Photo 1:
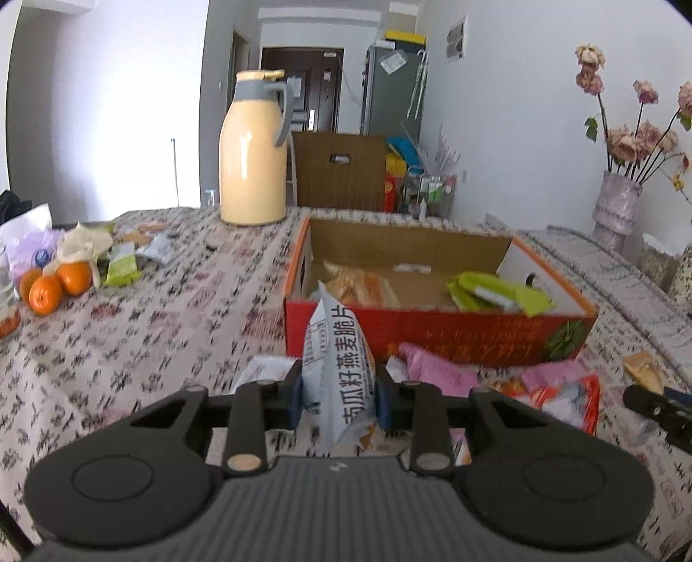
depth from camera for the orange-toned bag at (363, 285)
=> 13.2 inches
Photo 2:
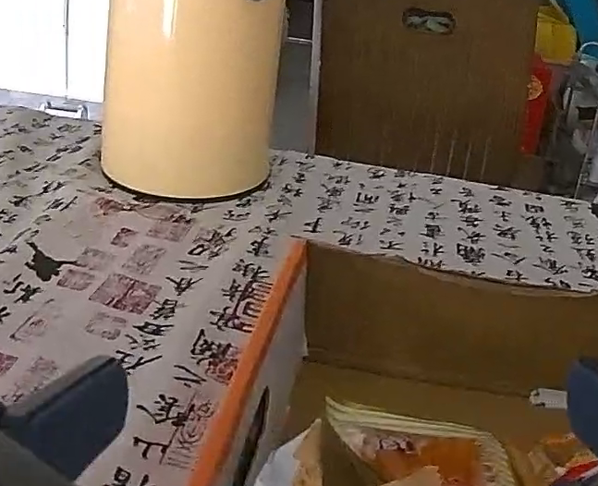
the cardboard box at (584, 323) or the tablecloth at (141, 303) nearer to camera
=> the cardboard box
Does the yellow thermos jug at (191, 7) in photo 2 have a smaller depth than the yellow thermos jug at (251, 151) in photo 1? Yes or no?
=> yes
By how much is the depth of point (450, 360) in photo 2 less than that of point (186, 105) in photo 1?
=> 71.8 inches
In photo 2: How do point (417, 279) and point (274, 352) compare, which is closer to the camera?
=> point (274, 352)
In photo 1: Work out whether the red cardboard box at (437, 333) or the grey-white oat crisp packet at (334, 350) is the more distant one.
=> the red cardboard box
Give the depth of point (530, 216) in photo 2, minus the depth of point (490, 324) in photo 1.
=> 12.0 inches
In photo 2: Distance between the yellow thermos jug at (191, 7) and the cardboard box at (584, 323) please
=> 12.8 inches
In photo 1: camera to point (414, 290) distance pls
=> 16.8 inches
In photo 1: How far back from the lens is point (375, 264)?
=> 18.8 inches
